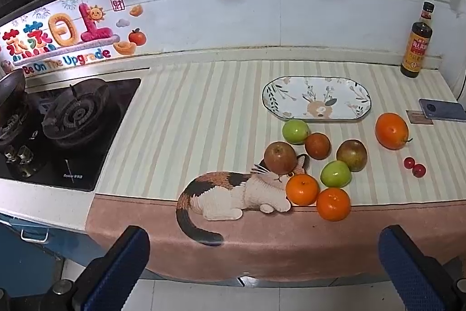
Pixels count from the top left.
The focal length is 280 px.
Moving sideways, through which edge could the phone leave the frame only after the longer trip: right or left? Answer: Left
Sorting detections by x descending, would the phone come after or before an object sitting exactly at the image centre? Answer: Before
